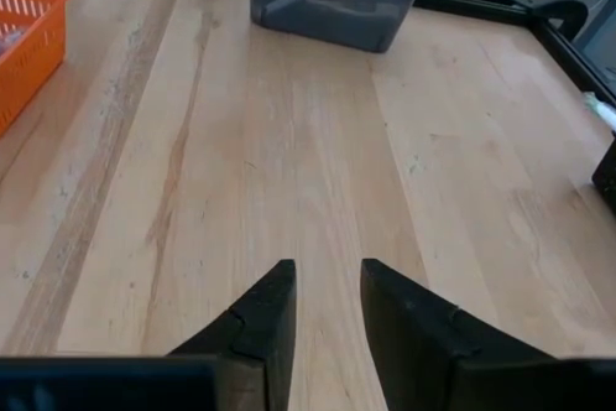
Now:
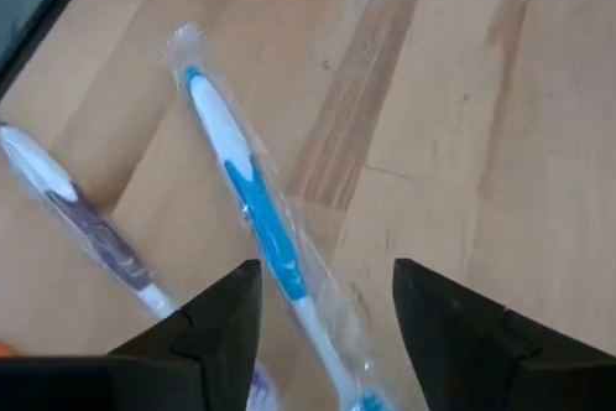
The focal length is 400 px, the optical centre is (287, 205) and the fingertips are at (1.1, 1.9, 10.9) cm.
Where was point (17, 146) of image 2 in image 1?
out of view
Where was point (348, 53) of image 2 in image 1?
[44, 264]
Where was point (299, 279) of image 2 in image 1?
out of view
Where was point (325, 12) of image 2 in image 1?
[27, 233]
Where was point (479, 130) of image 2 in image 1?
[140, 307]
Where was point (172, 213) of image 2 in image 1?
out of view
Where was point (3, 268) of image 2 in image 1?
out of view
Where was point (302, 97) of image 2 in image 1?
[3, 305]
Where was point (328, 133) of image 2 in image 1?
[25, 331]
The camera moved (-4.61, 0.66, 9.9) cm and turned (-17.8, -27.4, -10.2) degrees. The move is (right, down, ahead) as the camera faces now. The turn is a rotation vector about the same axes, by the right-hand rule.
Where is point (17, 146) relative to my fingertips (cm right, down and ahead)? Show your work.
Same point in image 1: out of view, so can't triangulate
Depth by eye ~ 18.0 cm
Right of the camera ~ -12.3 cm
Down from the camera ~ -2.7 cm
From the fingertips = (right, down, depth) - fingertips = (-12.3, -2.7, 18.0) - (1.1, 1.9, 10.9) = (-13.4, -4.6, 7.1) cm
Between the fingers? no
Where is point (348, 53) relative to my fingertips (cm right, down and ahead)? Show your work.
Same point in image 1: (44, 264)
Lens distortion: small
With the camera's turn undone = (44, 264) rotated by (17.8, 27.4, 10.2) degrees = (263, 115)
Disparity in x = 263 - 348 = -85 px
Pixels from centre = 263 - 287 = -24 px
Depth = (focal length * move right - pixels from centre * move ahead) / disparity = (400 * (-4.61) - (-24) * 9.9) / (-85) = (-1844 - (-237.6)) / (-85) = -1606.4 / (-85) = 18.9 cm
Right of the camera = (x - centre x) * depth / focal length = (348 - 287) * 18.9 / 400 = 2.9 cm
Down from the camera = (y - centre y) * depth / focal length = (53 - 205) * 18.9 / 400 = -7.2 cm
From the fingertips = (right, down, depth) - fingertips = (2.9, -7.2, 18.9) - (1.1, 1.9, 10.9) = (1.8, -9.1, 8.0) cm
Between the fingers? no
